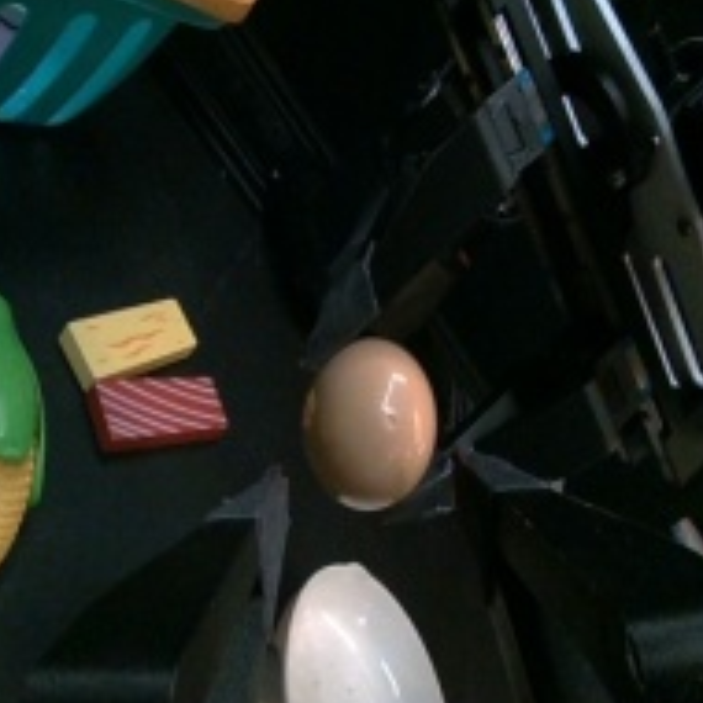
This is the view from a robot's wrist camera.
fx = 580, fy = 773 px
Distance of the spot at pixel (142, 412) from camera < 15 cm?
no
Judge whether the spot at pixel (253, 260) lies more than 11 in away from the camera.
yes
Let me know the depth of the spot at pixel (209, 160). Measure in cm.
45.3 cm
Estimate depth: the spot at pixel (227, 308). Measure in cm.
38.9 cm
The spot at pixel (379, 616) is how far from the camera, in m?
0.331 m
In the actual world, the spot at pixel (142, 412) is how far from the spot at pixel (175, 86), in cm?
25.4 cm
